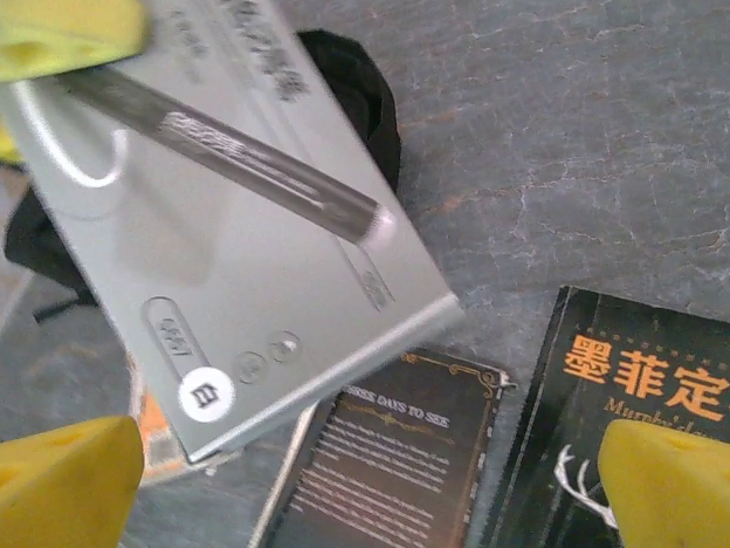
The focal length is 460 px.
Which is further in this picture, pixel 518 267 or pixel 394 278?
pixel 518 267

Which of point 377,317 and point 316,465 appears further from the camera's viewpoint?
point 316,465

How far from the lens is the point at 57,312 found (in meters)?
0.57

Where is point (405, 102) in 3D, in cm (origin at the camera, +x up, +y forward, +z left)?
(17.7, 46.8, -4.2)

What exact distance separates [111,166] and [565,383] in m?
0.28

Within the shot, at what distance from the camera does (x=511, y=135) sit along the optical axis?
40.2 centimetres

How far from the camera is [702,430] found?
25.8 centimetres

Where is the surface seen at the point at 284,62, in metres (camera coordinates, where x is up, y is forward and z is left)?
(0.060, 0.130, 0.023)

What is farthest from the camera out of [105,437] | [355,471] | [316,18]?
[316,18]

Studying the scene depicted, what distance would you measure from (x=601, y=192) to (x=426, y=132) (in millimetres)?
171

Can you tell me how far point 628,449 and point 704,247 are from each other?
0.964ft

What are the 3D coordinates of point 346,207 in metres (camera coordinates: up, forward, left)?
(0.018, 0.125, 0.005)

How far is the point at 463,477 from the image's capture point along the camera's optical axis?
12.05 inches

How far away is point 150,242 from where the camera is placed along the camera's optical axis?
0.12m

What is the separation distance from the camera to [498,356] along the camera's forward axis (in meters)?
0.34

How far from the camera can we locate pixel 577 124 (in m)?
0.38

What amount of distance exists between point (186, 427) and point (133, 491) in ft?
0.09

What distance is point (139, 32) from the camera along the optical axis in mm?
131

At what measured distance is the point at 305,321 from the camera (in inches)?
4.72

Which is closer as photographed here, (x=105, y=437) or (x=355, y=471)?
(x=105, y=437)

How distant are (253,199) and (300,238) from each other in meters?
0.02

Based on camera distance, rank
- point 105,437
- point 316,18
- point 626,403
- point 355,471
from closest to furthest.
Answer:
point 105,437, point 626,403, point 355,471, point 316,18

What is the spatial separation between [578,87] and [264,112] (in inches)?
14.25
